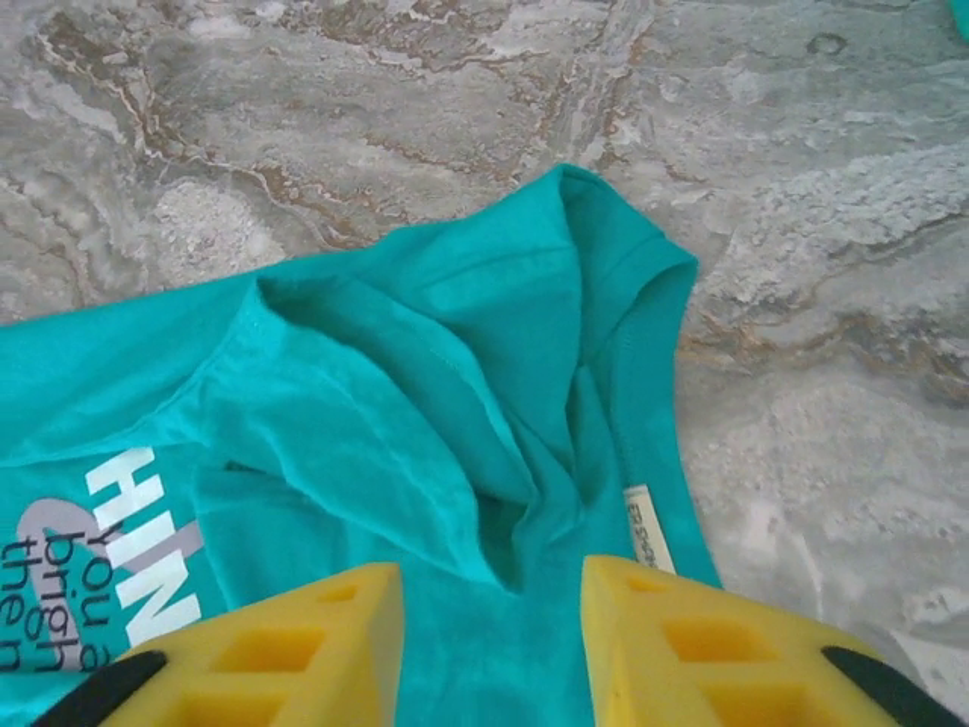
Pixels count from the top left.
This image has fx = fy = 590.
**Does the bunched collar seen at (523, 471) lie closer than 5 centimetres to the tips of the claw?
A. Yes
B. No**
B

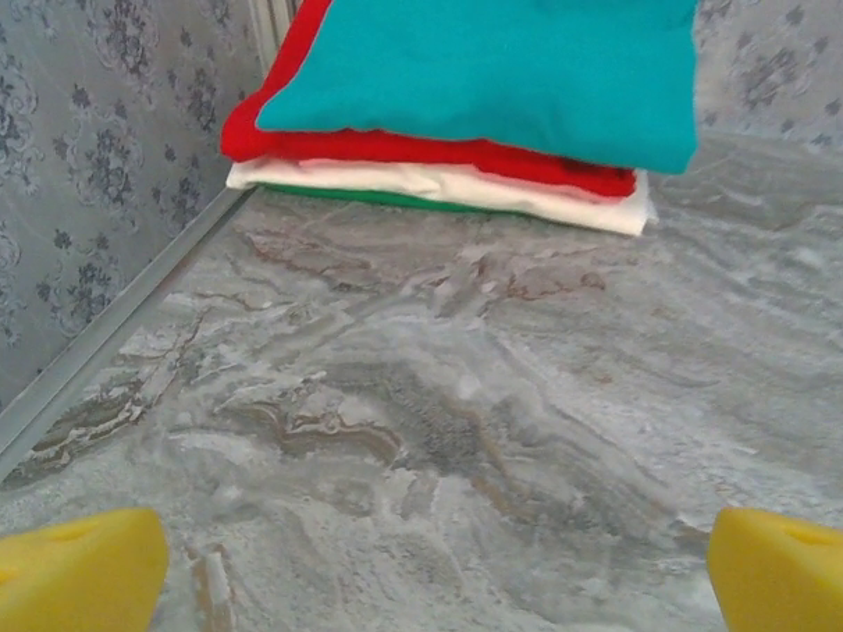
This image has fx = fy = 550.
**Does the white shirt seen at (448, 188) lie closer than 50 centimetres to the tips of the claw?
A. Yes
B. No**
A

